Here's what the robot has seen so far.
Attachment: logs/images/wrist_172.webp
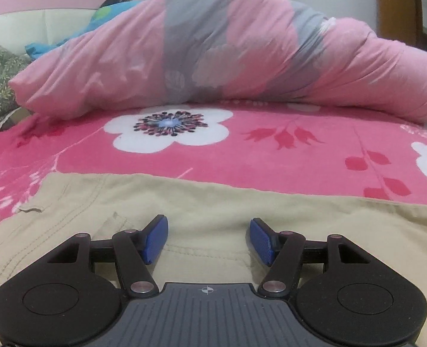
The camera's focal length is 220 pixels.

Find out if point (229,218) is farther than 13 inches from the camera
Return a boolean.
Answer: false
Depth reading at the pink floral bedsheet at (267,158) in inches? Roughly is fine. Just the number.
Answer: 12
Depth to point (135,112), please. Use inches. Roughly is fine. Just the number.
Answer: 18
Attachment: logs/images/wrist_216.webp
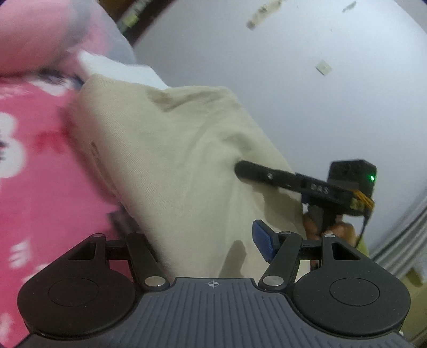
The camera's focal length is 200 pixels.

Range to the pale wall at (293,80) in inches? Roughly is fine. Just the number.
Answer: 46
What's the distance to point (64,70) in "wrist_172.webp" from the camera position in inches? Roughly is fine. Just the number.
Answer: 13
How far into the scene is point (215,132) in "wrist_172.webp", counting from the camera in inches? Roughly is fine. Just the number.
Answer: 15
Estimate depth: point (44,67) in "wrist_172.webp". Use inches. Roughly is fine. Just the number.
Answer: 12
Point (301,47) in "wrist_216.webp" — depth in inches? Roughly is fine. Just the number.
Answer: 43
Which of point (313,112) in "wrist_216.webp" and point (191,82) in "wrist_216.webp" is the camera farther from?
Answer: point (191,82) in "wrist_216.webp"
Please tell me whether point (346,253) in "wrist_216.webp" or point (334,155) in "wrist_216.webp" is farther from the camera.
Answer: point (334,155) in "wrist_216.webp"
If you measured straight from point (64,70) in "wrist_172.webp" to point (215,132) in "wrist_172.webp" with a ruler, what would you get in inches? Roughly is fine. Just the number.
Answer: 13
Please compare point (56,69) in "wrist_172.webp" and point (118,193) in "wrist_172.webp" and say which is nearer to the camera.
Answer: point (118,193) in "wrist_172.webp"
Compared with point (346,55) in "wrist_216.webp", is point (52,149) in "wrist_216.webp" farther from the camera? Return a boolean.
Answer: false
